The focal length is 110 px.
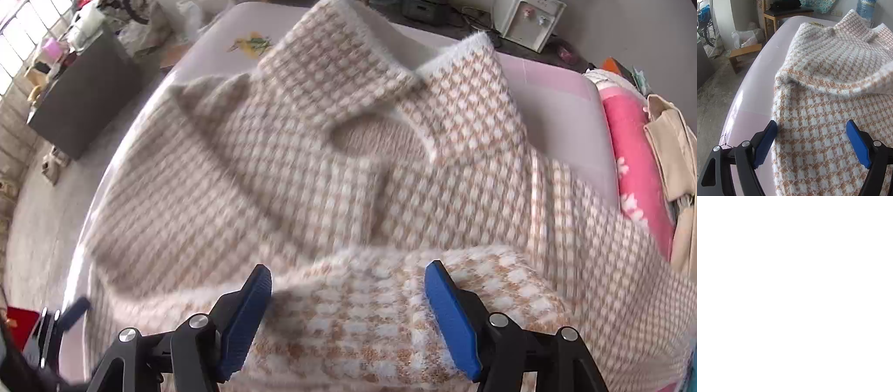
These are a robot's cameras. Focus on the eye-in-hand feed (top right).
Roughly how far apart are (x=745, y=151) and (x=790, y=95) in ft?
0.280

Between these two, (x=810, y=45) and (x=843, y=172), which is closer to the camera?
(x=843, y=172)

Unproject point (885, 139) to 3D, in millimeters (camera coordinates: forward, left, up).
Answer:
(99, -111, -55)

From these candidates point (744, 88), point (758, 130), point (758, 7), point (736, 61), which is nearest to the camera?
point (758, 130)

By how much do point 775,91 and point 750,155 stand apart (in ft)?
0.300

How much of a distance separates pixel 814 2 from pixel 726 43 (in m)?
1.330

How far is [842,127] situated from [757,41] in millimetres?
1319

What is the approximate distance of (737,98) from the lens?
0.158 m

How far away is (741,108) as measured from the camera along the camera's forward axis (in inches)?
5.78

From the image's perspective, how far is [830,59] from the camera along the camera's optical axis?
0.535 feet

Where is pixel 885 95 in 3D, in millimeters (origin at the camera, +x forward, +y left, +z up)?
(134, -142, 3)

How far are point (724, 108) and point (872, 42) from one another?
93.1cm

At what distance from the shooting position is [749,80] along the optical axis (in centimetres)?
17.6

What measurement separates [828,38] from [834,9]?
1580 millimetres

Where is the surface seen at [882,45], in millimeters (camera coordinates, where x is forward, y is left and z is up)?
(232, -262, 160)

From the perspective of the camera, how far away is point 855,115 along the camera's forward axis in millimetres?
122

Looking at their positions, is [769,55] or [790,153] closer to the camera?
[790,153]

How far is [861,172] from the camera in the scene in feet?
0.274

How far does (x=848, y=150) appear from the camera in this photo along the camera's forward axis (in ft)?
0.327

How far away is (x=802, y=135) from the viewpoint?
0.112 metres

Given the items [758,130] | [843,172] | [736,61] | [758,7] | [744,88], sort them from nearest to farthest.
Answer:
[843,172] < [758,130] < [744,88] < [736,61] < [758,7]

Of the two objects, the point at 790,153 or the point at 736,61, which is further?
the point at 736,61

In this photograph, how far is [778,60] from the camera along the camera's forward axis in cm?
19.9
